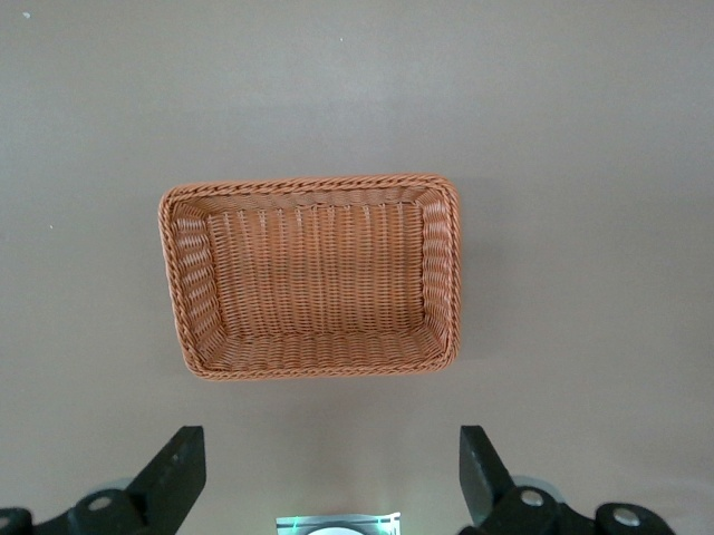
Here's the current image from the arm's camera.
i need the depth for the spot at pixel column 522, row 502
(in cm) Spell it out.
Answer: Ten centimetres
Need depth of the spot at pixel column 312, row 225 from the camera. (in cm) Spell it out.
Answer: Fifty-five centimetres
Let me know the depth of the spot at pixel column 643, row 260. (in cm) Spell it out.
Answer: Fifty-seven centimetres
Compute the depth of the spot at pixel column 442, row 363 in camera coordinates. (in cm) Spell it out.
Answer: Fifty-four centimetres
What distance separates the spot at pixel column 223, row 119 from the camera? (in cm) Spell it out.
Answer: Fifty-two centimetres
